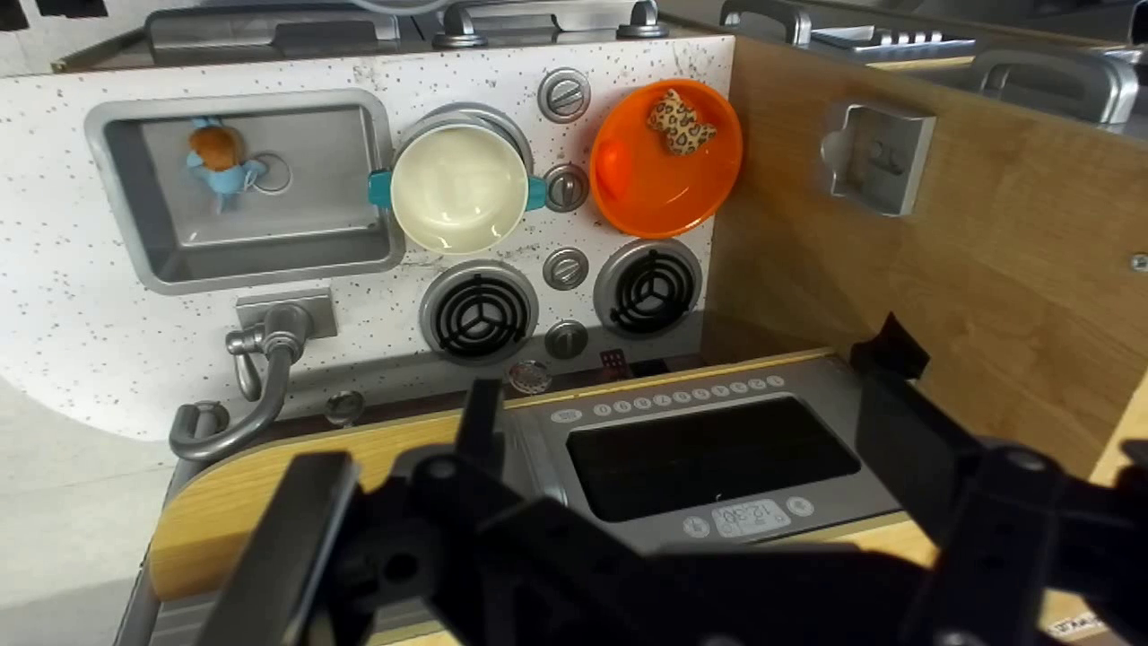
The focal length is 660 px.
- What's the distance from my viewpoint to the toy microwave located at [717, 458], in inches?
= 19.2
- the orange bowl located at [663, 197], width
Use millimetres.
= 159
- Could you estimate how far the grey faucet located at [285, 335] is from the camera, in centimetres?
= 65.3
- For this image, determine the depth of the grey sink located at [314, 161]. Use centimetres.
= 67.8
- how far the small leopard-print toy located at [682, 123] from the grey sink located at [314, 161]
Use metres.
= 0.379
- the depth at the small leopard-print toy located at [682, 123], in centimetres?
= 66.6
